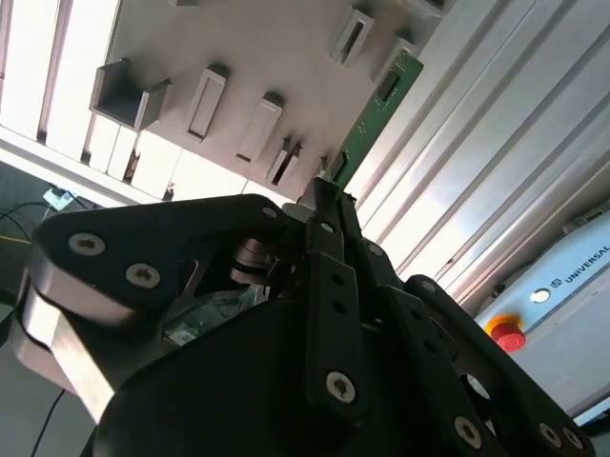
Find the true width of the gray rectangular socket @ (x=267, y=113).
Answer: That'd be about 1.9 cm.
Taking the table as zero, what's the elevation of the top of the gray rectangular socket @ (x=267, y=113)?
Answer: It reaches 1.8 cm.
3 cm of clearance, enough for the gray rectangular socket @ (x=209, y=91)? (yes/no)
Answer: yes
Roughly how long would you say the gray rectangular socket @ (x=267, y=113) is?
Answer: Looks like 5.4 cm.
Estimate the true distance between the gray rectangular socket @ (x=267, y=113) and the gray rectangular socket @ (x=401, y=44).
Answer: About 11.0 cm apart.
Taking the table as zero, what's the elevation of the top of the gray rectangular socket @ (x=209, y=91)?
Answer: It reaches 1.9 cm.
